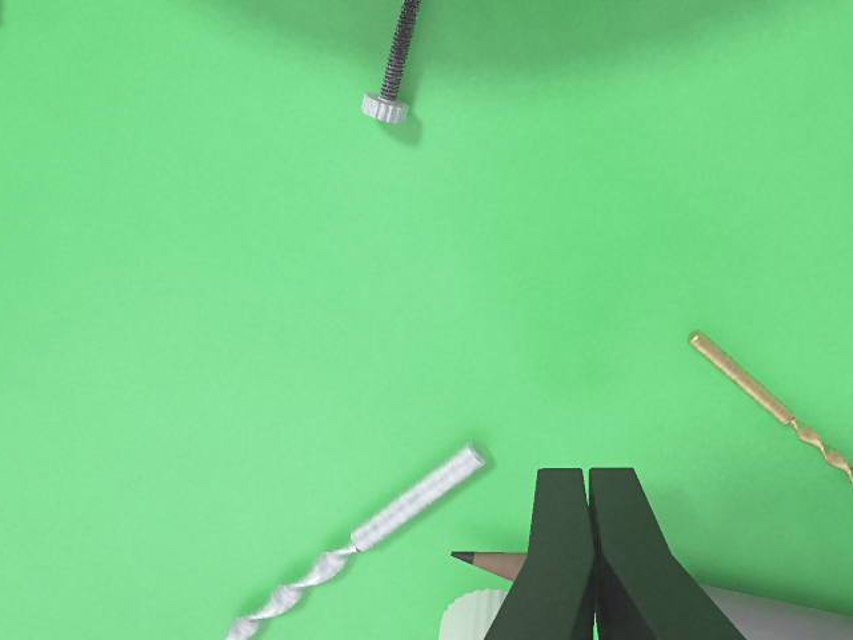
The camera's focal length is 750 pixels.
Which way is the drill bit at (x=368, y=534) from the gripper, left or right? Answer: Left
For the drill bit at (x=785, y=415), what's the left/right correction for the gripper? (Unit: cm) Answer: Right: 3.9 centimetres
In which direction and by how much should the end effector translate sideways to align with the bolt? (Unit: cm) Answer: Left: 3.0 centimetres
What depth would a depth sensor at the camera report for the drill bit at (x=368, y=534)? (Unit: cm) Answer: ~15.3 centimetres
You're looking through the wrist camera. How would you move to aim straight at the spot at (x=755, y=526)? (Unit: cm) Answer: Right: 3.8 centimetres, down: 2.2 centimetres
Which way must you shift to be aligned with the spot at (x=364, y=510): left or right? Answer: Left
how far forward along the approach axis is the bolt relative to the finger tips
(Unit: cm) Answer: ~2.0 centimetres
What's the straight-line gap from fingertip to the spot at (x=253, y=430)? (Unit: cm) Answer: ~7.0 centimetres
